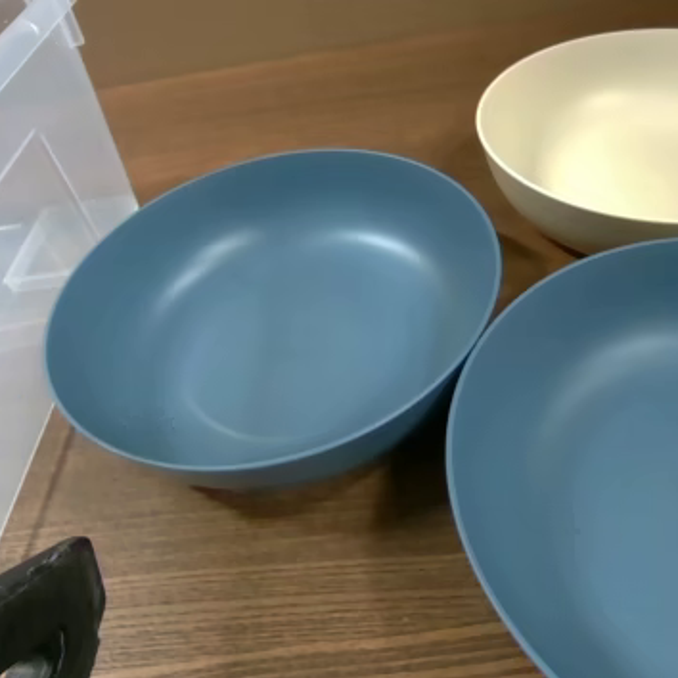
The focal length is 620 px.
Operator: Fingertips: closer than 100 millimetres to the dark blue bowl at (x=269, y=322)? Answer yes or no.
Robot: No
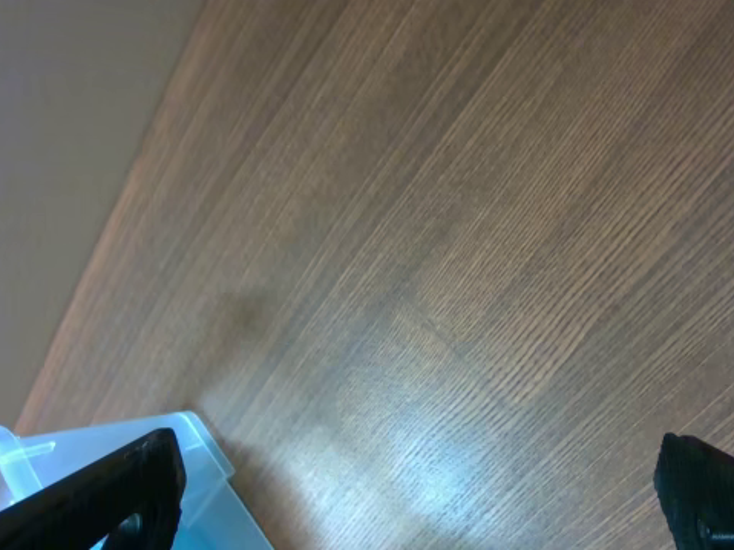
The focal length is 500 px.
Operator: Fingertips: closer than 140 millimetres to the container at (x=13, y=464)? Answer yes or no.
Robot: No
